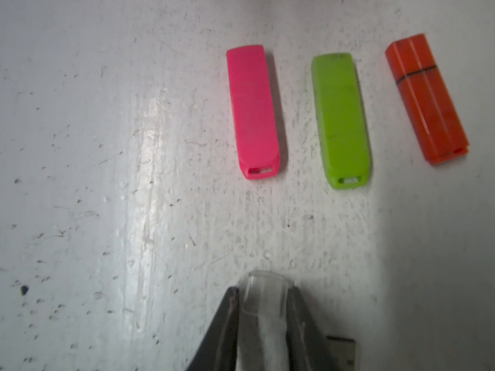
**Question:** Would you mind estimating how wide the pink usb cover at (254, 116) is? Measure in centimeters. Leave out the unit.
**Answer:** 1.8

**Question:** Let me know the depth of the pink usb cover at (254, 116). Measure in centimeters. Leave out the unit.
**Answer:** 9.9

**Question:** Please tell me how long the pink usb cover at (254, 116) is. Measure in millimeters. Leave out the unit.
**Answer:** 56

